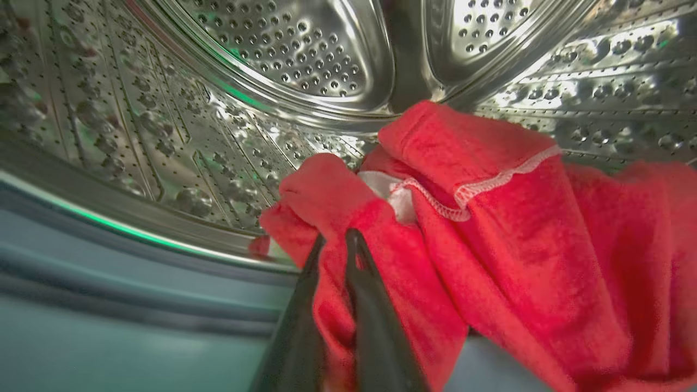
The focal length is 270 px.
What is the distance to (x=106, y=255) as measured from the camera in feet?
0.334

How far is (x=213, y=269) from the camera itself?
0.118 meters

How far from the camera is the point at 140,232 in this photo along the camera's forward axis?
0.369 feet

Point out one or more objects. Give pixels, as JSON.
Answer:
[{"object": "drum", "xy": [299, 54]}]

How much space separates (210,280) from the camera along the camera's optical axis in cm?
11.7

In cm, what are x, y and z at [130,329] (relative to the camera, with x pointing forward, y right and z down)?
(9.4, -8.0, 5.1)

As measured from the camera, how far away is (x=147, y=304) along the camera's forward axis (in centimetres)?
10.2

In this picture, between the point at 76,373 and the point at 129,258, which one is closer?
the point at 76,373

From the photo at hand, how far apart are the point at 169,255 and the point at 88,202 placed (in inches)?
1.54

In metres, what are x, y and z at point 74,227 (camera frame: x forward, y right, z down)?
(0.099, -0.107, 0.015)

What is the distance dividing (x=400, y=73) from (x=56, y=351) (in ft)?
1.167

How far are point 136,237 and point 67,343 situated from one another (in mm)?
43

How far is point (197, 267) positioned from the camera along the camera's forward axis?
0.386 ft

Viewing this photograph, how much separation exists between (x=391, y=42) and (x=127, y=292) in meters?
0.324

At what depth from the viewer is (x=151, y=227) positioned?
117mm

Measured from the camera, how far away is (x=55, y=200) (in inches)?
3.86
